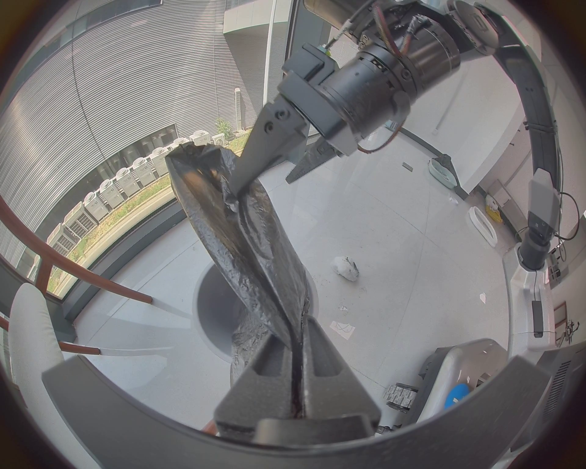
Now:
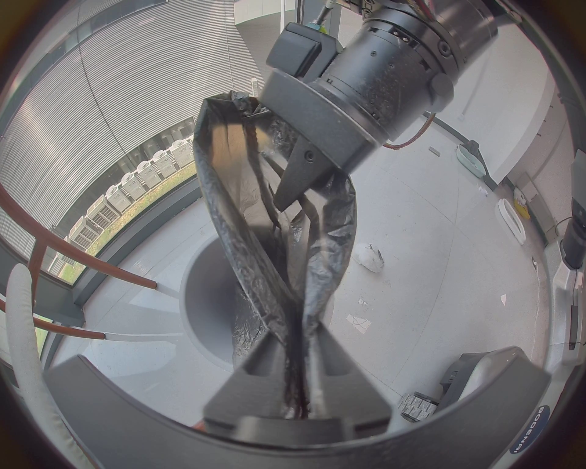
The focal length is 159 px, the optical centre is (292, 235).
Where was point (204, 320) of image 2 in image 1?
[212, 328]
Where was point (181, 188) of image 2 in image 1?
[172, 206]
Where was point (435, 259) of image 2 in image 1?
[406, 266]
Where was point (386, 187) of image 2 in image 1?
[361, 204]
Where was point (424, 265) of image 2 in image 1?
[395, 272]
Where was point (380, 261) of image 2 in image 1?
[355, 271]
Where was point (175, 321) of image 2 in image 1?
[173, 334]
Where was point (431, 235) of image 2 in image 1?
[402, 245]
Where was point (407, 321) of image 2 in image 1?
[383, 322]
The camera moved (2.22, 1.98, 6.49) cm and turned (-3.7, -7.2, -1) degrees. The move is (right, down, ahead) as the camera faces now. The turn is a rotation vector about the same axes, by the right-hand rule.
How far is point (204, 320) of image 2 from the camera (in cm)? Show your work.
Match in image 1: (212, 328)
Lens distortion: too large to triangulate
Depth by eye: about 22.0 cm
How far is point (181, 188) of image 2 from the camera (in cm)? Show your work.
Match in image 1: (172, 206)
Lens distortion: too large to triangulate
Depth by eye: about 55.5 cm
